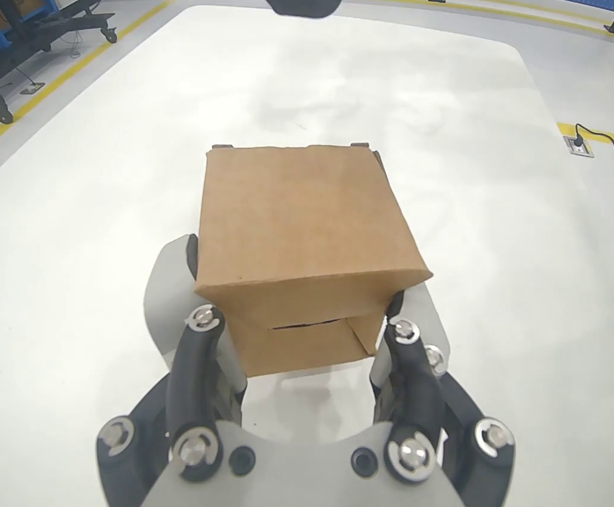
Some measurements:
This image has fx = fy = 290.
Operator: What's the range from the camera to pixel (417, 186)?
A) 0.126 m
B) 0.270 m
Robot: B)
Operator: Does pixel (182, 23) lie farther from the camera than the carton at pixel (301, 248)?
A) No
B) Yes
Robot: B)
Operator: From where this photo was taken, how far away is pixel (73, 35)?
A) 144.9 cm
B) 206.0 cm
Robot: B)
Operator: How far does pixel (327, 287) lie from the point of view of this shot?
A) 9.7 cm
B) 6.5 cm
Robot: A)
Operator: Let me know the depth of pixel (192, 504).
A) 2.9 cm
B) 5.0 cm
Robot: B)
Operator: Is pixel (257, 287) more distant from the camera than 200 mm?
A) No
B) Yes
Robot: A)
